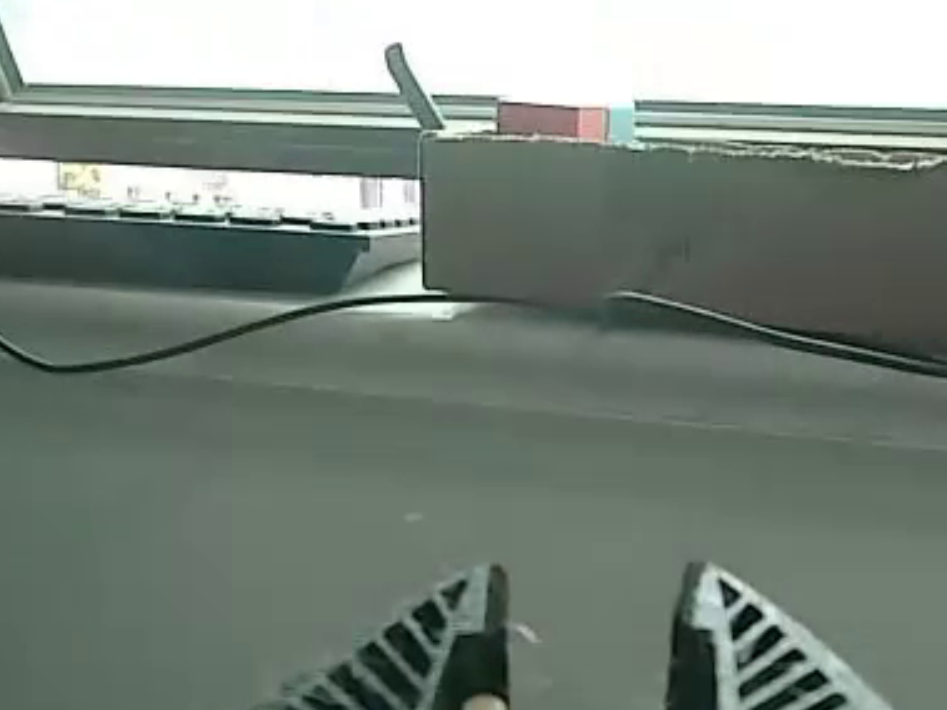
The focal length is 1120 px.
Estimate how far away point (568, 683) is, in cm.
39.6
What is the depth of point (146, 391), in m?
0.402
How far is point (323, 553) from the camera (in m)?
0.406
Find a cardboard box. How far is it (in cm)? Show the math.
Position in the image: (915, 251)
Endpoints: (734, 313), (740, 148)
Span in pixels = √((740 − 734)² + (313 − 148)²) = 165 px
Physical span ≈ 4.7 cm
Depth = focal length × physical span / span in pixels = 1120 × 4.7 / 165 = 31.9 cm
